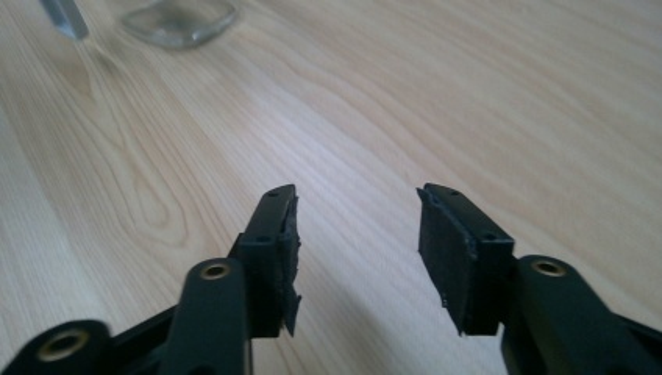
Between point [508, 108] and point [512, 325], the greater distance from the camera belongs to point [508, 108].
The camera sees the jar at [180, 19] at a depth of 0.241 meters.
The 3D distance between point [216, 108] and the jar at [180, 19] comes to 0.097 meters.
Comparing how far point [344, 346] and point [501, 86] are from the camera, the nearer is point [344, 346].
The actual distance between point [587, 57] and point [253, 72] is close to 0.234 meters.
From the lens, point [253, 72] is about 0.214 meters away.
